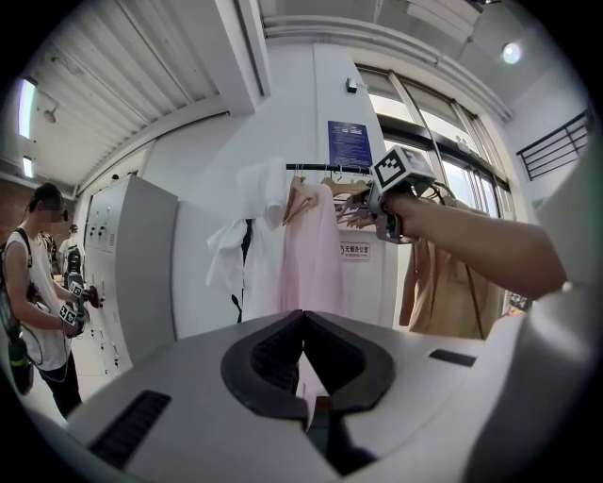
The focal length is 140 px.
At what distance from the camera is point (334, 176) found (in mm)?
841

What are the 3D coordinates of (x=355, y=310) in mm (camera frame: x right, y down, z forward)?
(327, 427, 787)

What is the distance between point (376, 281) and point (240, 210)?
831 mm

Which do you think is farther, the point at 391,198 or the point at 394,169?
the point at 391,198

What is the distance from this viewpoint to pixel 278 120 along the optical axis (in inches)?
37.06

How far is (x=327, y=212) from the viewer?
1.009ft

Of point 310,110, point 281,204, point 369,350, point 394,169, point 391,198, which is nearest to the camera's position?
point 369,350

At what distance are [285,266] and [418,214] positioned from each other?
0.534m

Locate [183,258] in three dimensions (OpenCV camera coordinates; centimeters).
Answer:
(-84.3, 12.2, 83.5)

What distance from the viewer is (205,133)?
963mm

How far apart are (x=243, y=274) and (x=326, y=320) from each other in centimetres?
43.1

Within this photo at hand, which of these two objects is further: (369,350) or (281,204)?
(281,204)

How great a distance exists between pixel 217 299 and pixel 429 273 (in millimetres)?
1275

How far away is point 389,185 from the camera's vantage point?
0.200 metres

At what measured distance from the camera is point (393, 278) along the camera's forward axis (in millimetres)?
788

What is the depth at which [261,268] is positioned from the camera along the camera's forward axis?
0.458 meters

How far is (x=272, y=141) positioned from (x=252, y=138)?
0.566ft

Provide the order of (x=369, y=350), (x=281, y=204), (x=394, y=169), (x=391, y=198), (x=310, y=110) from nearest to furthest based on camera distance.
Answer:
(x=369, y=350) → (x=394, y=169) → (x=391, y=198) → (x=281, y=204) → (x=310, y=110)

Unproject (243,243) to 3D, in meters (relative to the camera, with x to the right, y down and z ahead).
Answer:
(-0.212, 0.011, 0.495)

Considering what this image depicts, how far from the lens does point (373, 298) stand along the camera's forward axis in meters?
0.789

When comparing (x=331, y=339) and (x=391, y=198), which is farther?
(x=391, y=198)

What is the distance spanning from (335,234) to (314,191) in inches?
4.94

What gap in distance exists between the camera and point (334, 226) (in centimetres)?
30.4
